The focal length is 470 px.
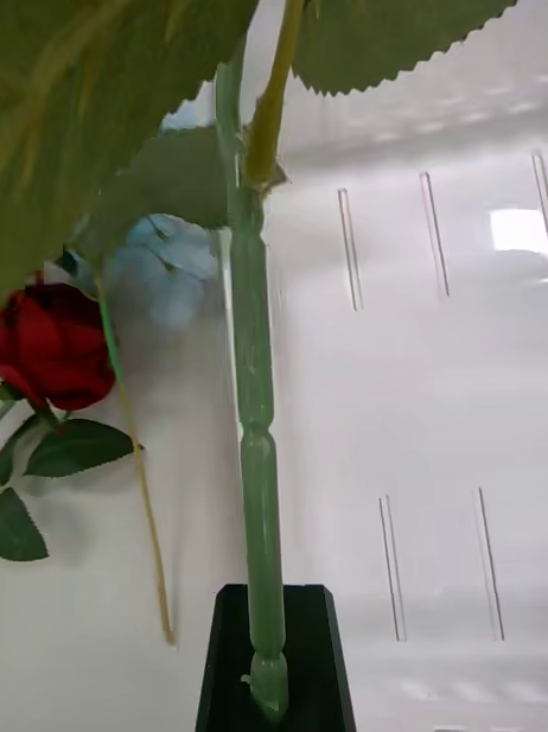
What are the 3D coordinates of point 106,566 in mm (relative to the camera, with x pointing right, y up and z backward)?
(-103, -123, -283)

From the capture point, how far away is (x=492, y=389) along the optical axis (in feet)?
0.797

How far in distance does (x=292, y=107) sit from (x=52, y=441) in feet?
0.835

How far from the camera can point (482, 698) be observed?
0.225 meters

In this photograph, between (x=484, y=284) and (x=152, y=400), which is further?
(x=152, y=400)

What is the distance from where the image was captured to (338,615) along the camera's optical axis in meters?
0.243

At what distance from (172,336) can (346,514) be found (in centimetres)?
14.9

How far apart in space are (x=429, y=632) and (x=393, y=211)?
22.5 cm

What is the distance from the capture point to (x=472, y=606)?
0.231 metres

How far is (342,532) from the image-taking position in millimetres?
249

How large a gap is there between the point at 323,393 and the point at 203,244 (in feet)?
0.405

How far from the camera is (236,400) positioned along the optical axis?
28.0cm

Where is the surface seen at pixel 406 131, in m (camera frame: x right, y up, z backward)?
(0.077, 0.136, -0.270)

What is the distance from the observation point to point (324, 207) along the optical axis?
0.905ft

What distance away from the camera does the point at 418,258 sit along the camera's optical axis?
0.856 feet

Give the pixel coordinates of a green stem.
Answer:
[256,401]

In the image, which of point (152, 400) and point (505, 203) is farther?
point (152, 400)
